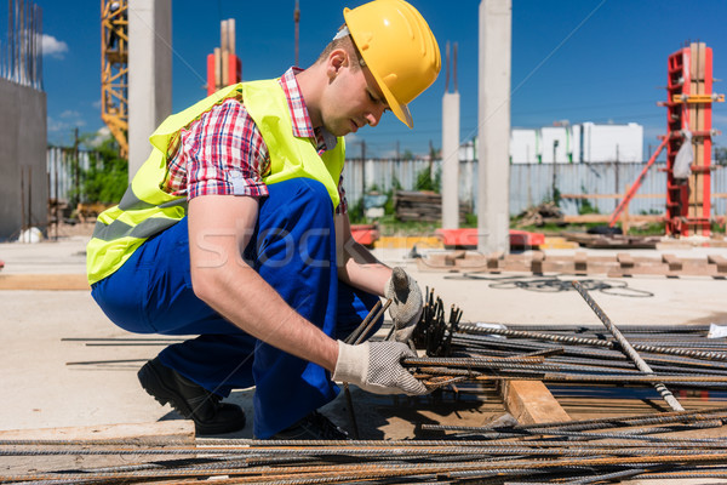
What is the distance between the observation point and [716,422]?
174 centimetres

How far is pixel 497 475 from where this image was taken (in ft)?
4.81

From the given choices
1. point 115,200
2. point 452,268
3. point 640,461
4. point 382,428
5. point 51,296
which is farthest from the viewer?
point 115,200

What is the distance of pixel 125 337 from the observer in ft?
11.4

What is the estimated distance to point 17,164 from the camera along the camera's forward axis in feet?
48.8

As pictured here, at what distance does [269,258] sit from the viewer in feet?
5.67

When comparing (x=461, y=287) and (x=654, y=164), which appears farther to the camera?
(x=654, y=164)

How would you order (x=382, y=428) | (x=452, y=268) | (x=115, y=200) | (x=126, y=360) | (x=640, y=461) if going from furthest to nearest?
(x=115, y=200), (x=452, y=268), (x=126, y=360), (x=382, y=428), (x=640, y=461)

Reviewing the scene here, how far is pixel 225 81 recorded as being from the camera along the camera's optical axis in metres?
9.19

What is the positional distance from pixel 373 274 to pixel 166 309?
779 millimetres

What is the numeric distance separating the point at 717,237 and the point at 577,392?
13.4m

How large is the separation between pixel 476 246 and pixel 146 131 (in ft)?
18.5

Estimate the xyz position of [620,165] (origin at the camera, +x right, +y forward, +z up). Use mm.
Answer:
(9834, 21781, 2939)

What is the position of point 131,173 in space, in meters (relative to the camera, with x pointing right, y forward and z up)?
(-2.90, 7.13, 0.86)

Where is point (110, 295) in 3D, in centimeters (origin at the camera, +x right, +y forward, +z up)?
(-87, 195, -18)

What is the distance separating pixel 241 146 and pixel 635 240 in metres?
10.9

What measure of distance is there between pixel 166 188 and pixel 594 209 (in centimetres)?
2170

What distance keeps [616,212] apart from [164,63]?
12.4m

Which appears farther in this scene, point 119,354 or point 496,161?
point 496,161

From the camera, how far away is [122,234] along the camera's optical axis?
1.98 meters

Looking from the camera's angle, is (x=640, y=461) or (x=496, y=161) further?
(x=496, y=161)

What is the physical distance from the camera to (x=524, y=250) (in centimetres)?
932

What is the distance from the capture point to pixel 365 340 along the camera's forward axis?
6.92ft
